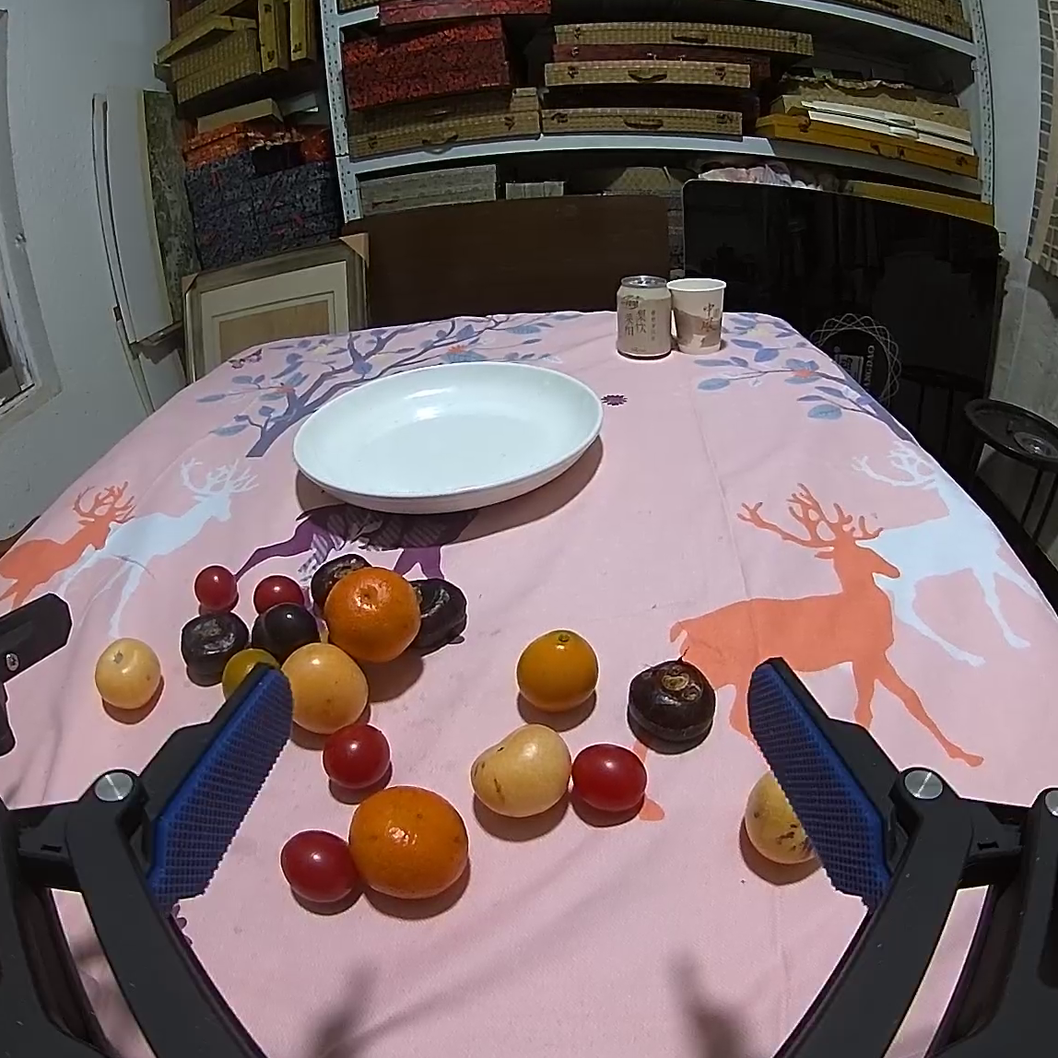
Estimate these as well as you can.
Query: If you're looking at the scattered fruit seen at (373,614) in the image and want to look at the paper cup next, which way do you shift your gaze, right or left?
Result: right
Query: Of the scattered fruit seen at (373,614) and the paper cup, is the paper cup the one that isn't nearer the camera?
Result: yes
Query: Suppose wrapping paper unrolled sideways across the frame reached the scattered fruit seen at (373,614) first and the paper cup second. Which edge, right or left, did it start at?
Result: left
Query: With y measured downward from the top of the image, whose center has the higher y number, the scattered fruit seen at (373,614) or the paper cup?
Result: the scattered fruit
